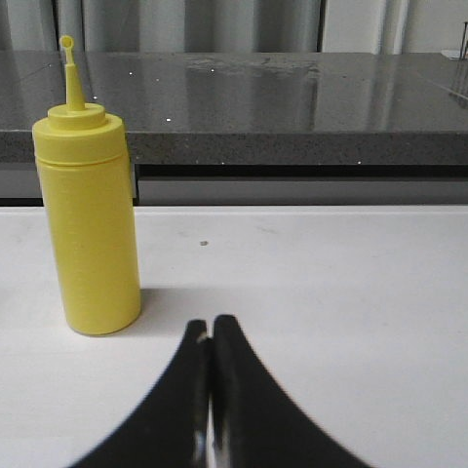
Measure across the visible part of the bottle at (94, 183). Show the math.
Real size ≈ 5.9 cm
Edges: (42, 191), (129, 178)
Apparent size = √((129 - 42)² + (191 - 178)²) = 88 px
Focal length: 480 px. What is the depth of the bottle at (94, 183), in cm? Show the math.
Distance = focal length · real size / apparent size = 480 · 5.9 / 88 = 32.2 cm
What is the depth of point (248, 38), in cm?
110.0
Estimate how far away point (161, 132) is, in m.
0.55
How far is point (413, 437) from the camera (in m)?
0.30
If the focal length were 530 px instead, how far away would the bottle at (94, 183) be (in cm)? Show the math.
Distance = focal length · real size / apparent size = 530 · 5.9 / 88 = 35.5 cm
